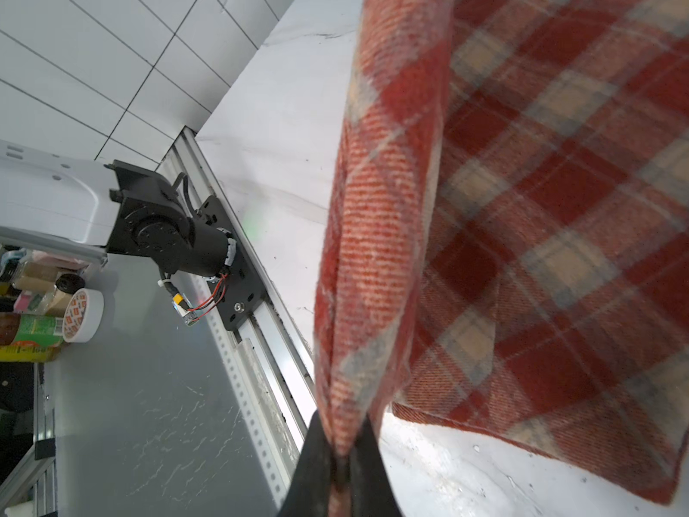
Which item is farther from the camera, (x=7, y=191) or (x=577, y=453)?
(x=7, y=191)

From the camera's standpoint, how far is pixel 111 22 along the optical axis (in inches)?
15.78

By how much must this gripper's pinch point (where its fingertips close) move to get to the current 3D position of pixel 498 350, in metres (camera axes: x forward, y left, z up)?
(0.118, -0.115, -0.013)

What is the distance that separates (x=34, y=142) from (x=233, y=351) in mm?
444

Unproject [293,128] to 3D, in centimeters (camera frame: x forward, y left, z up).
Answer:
(39.9, 7.2, 17.0)

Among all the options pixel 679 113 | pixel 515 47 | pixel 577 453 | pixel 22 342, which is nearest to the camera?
pixel 577 453

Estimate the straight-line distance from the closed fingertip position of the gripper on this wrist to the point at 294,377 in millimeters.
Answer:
225

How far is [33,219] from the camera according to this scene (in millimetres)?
229

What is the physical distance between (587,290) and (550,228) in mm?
47

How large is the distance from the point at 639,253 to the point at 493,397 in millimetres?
130

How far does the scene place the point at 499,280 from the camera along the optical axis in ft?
0.74

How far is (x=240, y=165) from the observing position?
43.8 cm

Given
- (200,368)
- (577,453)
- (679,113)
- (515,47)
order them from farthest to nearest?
(200,368), (515,47), (679,113), (577,453)

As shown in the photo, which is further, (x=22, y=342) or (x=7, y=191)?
(x=22, y=342)

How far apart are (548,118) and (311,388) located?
0.31 m

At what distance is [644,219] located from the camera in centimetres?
19.5

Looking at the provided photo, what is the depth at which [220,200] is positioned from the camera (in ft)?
1.44

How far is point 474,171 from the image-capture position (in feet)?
0.84

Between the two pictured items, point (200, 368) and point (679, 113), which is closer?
point (679, 113)

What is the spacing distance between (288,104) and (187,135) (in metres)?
0.24

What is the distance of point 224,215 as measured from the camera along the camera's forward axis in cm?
41.2

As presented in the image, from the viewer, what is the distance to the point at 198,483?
1.066 ft

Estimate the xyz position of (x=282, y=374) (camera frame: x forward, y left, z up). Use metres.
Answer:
(0.311, 0.068, -0.117)

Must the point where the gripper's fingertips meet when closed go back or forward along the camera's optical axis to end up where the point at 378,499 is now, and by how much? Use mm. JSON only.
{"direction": "back", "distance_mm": 35}

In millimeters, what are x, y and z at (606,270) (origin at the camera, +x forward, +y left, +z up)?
(197, -177, -7)

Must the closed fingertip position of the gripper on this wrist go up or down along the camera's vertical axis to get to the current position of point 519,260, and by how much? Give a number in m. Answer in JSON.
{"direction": "up", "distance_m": 0.048}

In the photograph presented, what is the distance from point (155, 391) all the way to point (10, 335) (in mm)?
323
